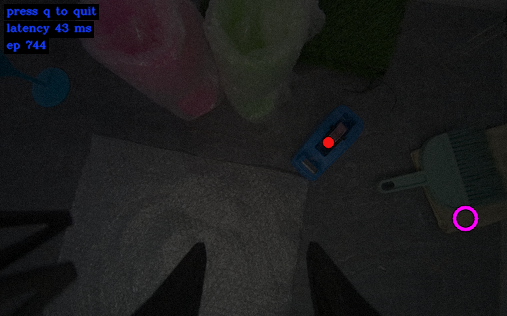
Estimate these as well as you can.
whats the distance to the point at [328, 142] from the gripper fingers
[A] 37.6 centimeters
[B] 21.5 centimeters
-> [B] 21.5 centimeters
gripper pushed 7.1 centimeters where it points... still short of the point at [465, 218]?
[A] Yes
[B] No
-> [A] Yes
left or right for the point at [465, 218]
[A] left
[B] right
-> [B] right
